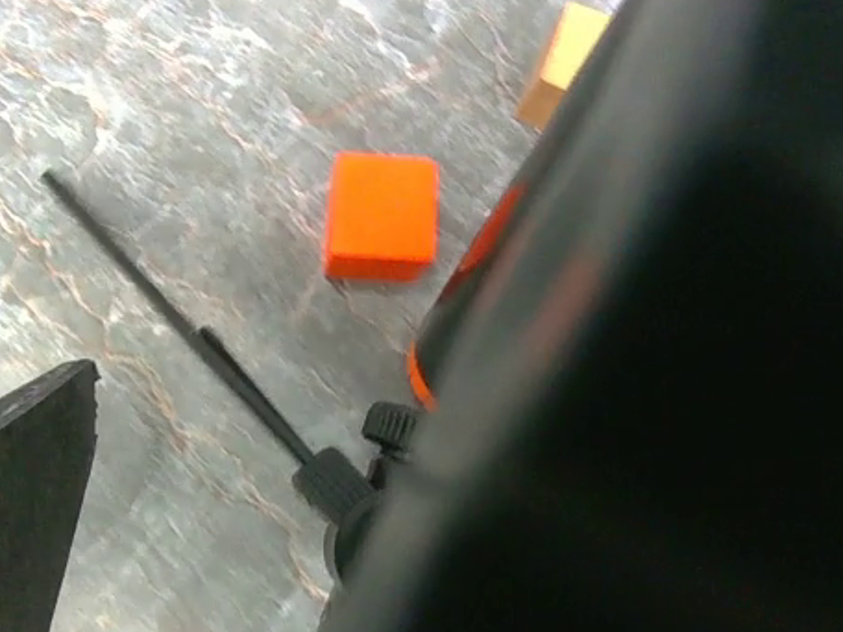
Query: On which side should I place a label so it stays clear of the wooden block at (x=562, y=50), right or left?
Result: left
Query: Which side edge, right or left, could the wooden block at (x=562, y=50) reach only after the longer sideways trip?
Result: left
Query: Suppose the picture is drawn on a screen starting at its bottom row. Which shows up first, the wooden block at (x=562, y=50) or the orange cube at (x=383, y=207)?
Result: the orange cube
